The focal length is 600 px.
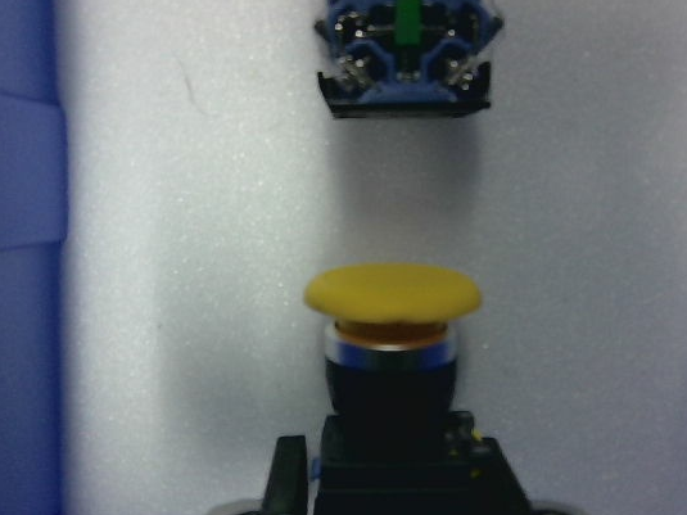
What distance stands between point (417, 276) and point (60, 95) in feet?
0.32

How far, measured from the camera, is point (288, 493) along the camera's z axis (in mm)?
127

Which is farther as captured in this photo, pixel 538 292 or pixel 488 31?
pixel 538 292

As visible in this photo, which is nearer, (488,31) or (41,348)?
(488,31)

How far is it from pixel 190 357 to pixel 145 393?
15mm

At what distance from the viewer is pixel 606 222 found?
150 millimetres

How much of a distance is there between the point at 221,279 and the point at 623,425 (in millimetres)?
112

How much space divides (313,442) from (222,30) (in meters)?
0.11

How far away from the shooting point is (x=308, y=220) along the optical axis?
15.1 centimetres

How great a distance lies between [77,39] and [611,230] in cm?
14.2

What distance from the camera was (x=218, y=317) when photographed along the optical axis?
0.505 feet

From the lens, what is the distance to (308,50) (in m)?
0.15

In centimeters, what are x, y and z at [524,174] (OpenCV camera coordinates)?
(4.5, -2.1, 14.9)

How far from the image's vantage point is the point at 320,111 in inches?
5.86

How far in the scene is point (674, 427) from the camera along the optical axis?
0.509 ft

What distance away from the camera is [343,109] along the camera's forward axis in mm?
122

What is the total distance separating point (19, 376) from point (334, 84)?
3.87 inches

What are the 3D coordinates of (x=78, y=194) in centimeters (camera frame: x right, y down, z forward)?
(-6.6, -1.6, 15.0)

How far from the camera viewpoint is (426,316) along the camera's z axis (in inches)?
5.04

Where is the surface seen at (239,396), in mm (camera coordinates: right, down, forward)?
(-27, 36, 157)
